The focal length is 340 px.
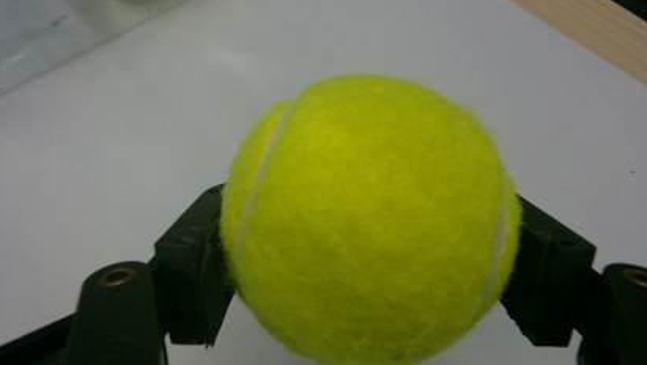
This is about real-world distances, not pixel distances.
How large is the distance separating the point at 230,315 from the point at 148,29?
194mm

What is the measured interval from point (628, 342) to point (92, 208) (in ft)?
0.69

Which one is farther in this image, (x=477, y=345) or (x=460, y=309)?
(x=477, y=345)

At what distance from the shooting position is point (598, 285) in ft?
0.21

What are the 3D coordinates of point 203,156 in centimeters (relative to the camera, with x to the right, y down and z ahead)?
(-6.7, -1.5, 19.4)

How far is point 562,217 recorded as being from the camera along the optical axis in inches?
7.36

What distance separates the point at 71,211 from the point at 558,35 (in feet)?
1.07

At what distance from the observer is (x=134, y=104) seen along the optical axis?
0.675 ft

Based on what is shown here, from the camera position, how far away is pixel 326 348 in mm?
65

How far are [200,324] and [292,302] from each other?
21mm

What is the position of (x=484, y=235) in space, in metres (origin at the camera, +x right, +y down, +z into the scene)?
(0.029, 0.010, 0.062)

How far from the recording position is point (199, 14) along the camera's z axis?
23.6 cm

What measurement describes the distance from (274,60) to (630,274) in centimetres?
20.7

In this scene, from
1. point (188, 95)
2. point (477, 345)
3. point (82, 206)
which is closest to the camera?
point (477, 345)

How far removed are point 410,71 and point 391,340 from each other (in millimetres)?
196

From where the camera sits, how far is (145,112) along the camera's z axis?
0.20 meters

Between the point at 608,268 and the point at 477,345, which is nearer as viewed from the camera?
the point at 608,268

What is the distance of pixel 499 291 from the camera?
2.66 inches

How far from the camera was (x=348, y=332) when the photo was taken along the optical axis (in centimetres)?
6.2

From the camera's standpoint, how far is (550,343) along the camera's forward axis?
0.07 meters

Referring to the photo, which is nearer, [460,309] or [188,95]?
[460,309]

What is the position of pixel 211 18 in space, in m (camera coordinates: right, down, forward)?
(-0.077, -0.113, 0.235)

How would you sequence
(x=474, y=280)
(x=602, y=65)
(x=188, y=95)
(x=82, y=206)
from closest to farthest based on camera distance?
(x=474, y=280)
(x=82, y=206)
(x=188, y=95)
(x=602, y=65)
